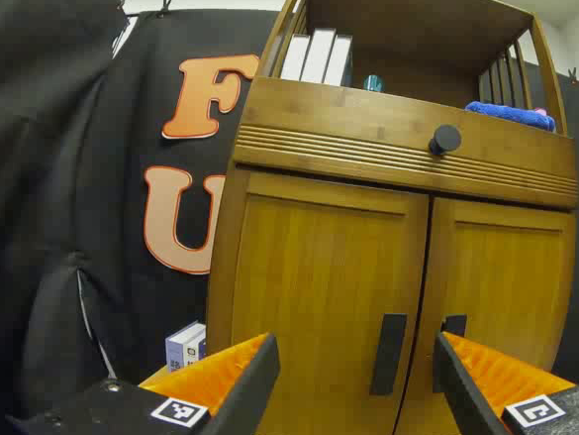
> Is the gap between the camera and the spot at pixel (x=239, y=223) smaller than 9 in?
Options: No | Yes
No
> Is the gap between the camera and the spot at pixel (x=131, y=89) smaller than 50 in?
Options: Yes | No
Yes
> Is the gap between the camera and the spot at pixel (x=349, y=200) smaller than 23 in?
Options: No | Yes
Yes
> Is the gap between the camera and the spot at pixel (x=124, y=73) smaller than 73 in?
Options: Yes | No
Yes
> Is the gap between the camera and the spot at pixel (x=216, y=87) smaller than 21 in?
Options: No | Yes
No
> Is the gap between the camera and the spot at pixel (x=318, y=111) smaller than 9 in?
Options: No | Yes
No
